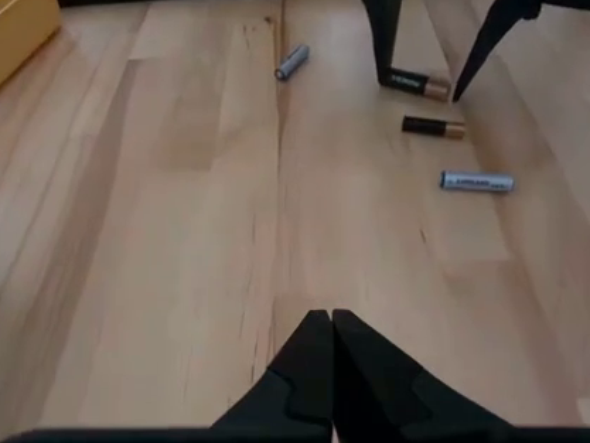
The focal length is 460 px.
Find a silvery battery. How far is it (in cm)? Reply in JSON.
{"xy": [497, 183], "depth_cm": 28.2}
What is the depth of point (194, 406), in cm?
21.7
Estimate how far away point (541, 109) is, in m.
0.332
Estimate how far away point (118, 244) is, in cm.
28.1
